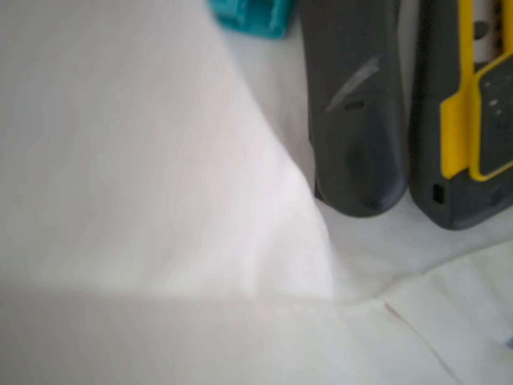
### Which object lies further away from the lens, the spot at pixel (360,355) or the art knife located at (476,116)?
spot at pixel (360,355)

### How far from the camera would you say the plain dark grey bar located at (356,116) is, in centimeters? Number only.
7.4

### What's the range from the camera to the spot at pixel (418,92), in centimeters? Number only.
7.5

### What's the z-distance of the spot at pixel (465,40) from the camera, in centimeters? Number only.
6.3

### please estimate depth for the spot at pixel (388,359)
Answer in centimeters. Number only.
6.1

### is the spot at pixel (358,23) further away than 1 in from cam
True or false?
True

